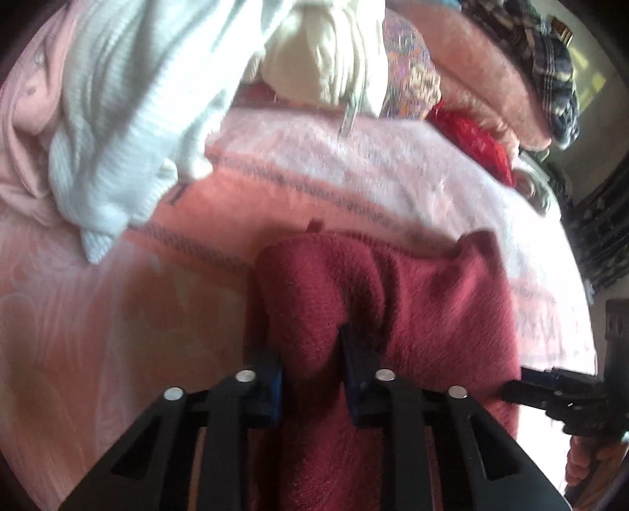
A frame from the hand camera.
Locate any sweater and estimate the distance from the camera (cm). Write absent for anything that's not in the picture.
(412, 314), 13.7 centimetres
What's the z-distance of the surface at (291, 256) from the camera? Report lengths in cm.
The surface at (291, 256) sits 12.3 centimetres from the camera.
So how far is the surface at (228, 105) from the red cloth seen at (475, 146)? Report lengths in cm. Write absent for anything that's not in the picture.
The real-world distance between the surface at (228, 105) and the red cloth seen at (475, 146) is approximately 51.9 centimetres.
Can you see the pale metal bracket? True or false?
False.
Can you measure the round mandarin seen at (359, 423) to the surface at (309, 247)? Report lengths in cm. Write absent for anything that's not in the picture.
absent
